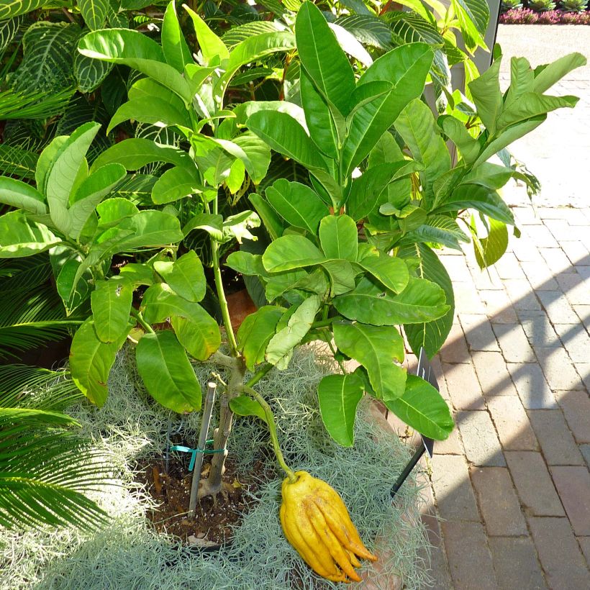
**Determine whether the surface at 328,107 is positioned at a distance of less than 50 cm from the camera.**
no

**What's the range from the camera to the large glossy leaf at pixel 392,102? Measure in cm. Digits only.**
106

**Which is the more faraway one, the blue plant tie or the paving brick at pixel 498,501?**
paving brick

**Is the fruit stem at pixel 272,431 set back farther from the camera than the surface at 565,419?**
no

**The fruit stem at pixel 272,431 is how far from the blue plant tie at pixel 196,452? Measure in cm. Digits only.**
22

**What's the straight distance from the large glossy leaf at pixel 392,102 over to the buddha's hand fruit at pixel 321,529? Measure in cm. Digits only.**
56

